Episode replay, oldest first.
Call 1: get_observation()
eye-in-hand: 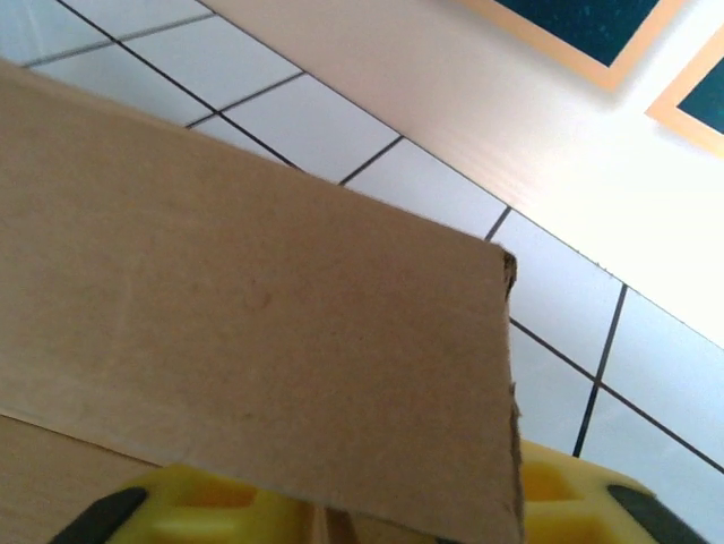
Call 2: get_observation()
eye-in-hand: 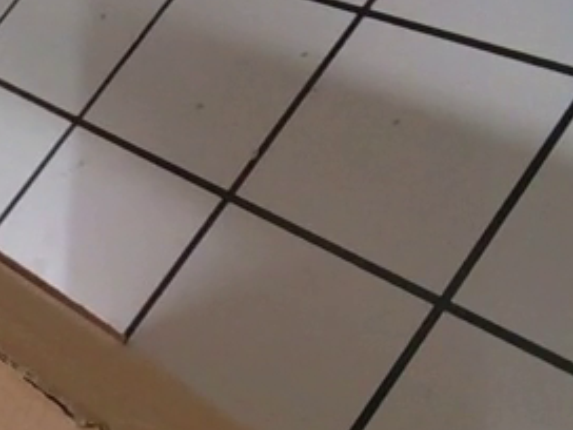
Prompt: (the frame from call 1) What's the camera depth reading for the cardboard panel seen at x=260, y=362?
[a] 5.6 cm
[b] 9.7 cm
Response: a

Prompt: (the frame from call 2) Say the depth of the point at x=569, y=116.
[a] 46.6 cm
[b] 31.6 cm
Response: b

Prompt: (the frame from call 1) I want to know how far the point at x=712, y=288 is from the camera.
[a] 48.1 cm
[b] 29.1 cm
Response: b

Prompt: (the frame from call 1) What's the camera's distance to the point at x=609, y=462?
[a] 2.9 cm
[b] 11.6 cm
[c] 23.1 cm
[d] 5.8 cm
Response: c

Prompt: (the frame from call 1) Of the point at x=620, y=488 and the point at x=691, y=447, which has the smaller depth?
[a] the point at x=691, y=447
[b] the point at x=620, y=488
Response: b

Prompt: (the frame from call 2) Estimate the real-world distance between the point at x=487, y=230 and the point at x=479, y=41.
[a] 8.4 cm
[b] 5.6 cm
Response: a

